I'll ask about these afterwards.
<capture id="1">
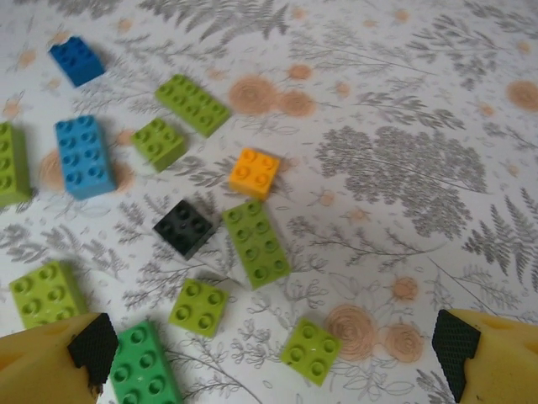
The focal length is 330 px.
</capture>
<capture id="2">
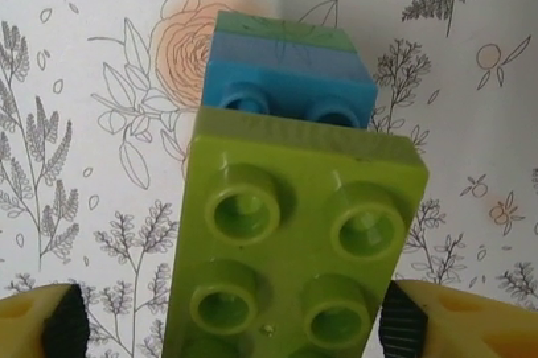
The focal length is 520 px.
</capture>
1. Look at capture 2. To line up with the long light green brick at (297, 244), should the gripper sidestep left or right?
right
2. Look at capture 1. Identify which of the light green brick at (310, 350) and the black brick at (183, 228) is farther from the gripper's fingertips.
the black brick
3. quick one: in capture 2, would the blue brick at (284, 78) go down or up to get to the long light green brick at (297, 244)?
down
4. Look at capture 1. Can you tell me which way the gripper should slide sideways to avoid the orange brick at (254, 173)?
right
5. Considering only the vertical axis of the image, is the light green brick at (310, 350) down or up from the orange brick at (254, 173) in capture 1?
down
